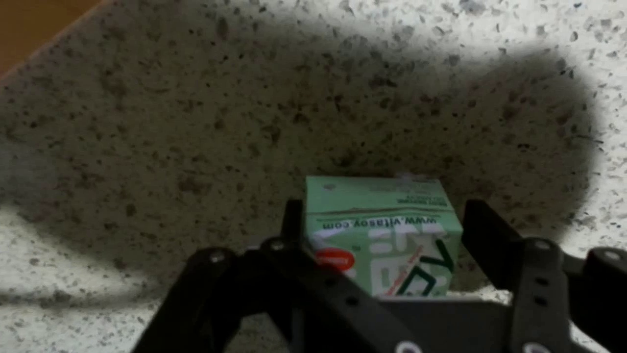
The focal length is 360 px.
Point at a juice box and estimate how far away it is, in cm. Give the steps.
Pixel: (384, 227)
Opposite edges: (305, 234), (460, 238)
Size in the image = √((460 - 305)² + (238 - 234)²) = 155 px
Actual size ≈ 6.1 cm
Depth = focal length × actual size / size in the image = 360 × 6.1 / 155 = 14.2 cm
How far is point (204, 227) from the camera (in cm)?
19.4
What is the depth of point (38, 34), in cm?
15.5
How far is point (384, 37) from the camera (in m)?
0.15
